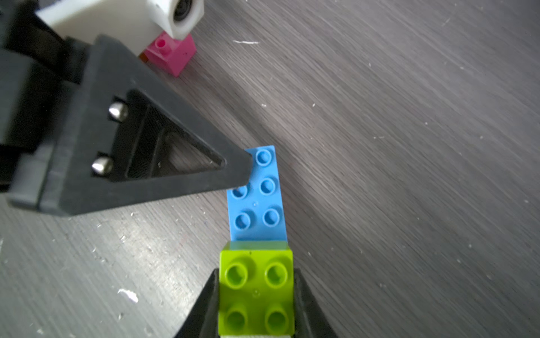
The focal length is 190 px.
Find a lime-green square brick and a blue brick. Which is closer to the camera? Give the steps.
Lime-green square brick: pixel (256, 264), depth: about 8.1 cm
Blue brick: pixel (254, 201), depth: about 10.4 cm
Comparison: 8.1 < 10.4
Answer: lime-green square brick
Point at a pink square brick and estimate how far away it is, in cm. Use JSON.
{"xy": [169, 53], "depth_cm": 14.9}
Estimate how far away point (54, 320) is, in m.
0.133
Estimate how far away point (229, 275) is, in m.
0.081
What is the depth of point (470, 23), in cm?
17.3
